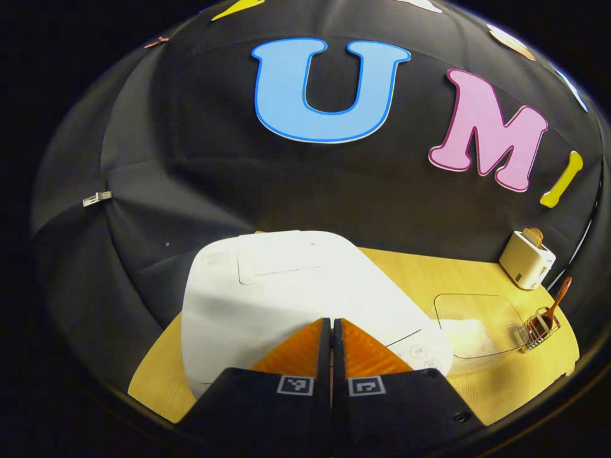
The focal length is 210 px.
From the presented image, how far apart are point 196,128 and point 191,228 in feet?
1.151

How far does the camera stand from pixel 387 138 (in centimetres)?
36.0

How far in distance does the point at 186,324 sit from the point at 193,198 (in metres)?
0.517

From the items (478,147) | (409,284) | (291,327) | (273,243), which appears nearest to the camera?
(291,327)

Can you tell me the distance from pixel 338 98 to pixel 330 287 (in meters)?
0.386

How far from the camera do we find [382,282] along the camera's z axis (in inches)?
7.54

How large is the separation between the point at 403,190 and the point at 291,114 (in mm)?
320

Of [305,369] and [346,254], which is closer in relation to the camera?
[305,369]

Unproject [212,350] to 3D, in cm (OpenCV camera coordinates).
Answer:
(-7.8, 10.7, 12.2)

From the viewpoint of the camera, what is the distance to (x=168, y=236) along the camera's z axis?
568 millimetres

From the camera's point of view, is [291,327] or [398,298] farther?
[398,298]

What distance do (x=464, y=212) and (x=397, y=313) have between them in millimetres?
467

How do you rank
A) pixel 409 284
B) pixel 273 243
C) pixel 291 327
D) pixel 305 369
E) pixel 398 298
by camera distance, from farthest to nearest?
pixel 409 284 > pixel 273 243 > pixel 398 298 > pixel 291 327 > pixel 305 369

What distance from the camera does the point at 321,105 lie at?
33.9 cm

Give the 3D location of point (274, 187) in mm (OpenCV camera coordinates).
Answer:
(-79, -118, 499)

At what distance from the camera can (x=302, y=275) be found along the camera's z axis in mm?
205

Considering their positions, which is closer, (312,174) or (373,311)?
(373,311)

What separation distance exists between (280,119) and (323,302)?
390mm

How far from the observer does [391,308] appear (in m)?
0.160

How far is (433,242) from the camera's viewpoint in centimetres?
52.3

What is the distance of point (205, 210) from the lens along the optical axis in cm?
58.1

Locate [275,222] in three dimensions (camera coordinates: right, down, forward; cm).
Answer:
(-8.9, -2.0, 59.2)

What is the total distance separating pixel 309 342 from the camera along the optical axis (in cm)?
10.7
